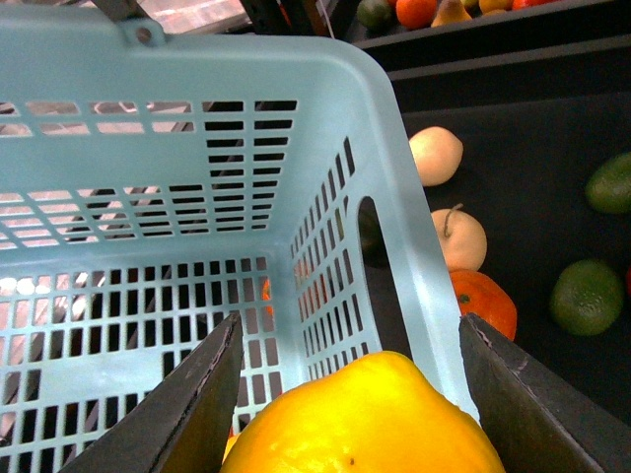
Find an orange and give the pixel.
(483, 301)

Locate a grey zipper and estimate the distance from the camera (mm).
not in this picture

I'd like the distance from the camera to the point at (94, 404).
306 mm

